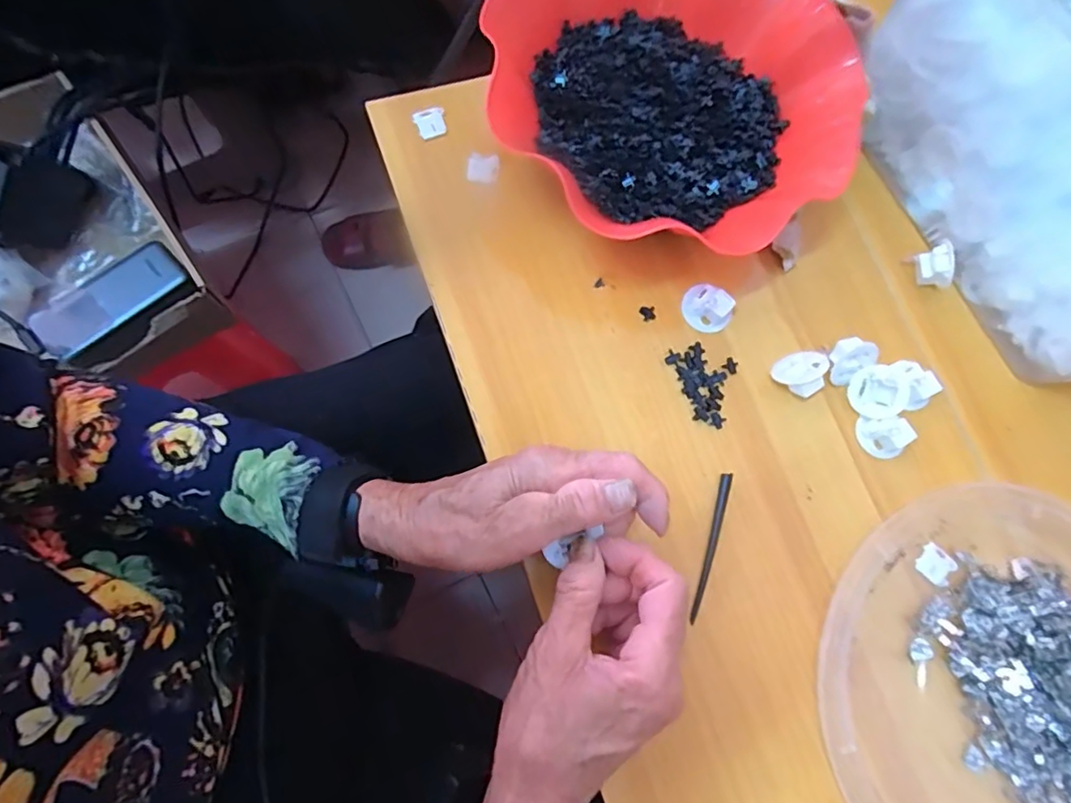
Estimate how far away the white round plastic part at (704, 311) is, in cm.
36.2
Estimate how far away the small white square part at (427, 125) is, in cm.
38.7
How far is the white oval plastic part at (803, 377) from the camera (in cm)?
35.6
